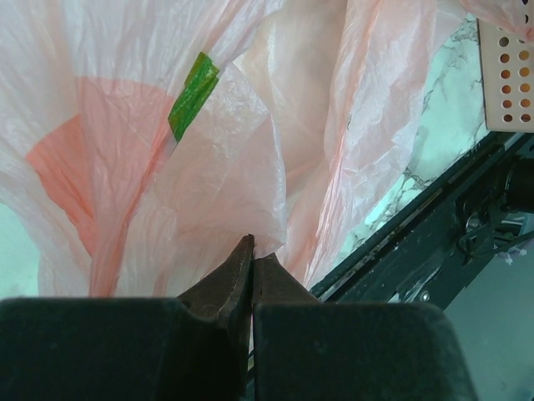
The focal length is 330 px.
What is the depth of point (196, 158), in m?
0.178
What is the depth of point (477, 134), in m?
0.340
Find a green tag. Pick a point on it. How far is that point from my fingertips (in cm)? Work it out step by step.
Where the fingertips would meet: pixel (255, 245), depth ≈ 14.9 cm
Green tag: pixel (201, 81), depth ≈ 18.0 cm
Ahead = object depth - fingertip depth = 18.0 - 14.9 = 3.1 cm
Right of the fingertips ≈ -3.1 cm
Down from the fingertips ≈ -8.7 cm
Distance = sqrt(ahead^2 + right^2 + down^2) = sqrt(3.1^2 + (-3.1)^2 + (-8.7)^2) = 9.7 cm
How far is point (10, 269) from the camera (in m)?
0.148
